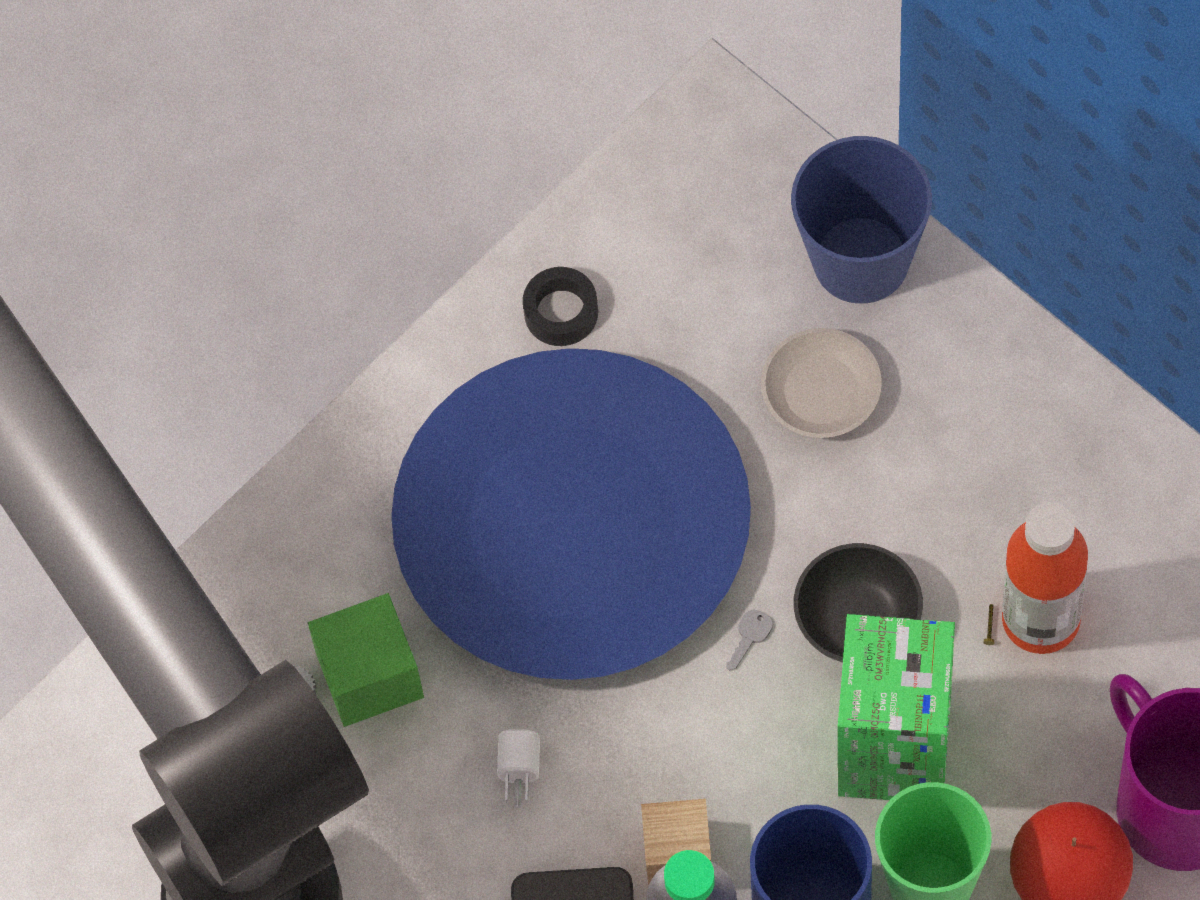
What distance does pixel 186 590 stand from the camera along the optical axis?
2683mm

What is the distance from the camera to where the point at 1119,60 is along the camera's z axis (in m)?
3.42

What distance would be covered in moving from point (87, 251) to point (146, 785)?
3.915 ft

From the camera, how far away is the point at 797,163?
331.1 cm

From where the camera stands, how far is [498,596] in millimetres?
3190

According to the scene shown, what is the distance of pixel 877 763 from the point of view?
3067 mm

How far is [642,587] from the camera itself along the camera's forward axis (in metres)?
3.19

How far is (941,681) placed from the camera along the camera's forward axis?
3022 millimetres

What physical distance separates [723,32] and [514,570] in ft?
4.03

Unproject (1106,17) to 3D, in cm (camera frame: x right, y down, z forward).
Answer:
(34.7, -29.6, 338.6)

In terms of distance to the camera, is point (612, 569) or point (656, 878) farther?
point (612, 569)

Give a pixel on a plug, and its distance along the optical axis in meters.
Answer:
(518,761), 3.121 meters

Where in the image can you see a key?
[750, 634]

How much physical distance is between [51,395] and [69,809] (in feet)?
1.57

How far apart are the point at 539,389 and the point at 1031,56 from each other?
1.682 feet

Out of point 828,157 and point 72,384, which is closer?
point 828,157

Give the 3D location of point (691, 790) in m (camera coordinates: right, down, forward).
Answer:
(0.058, 0.216, 3.136)

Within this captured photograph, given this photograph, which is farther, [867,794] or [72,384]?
[72,384]

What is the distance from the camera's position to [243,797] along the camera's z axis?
2.61 m
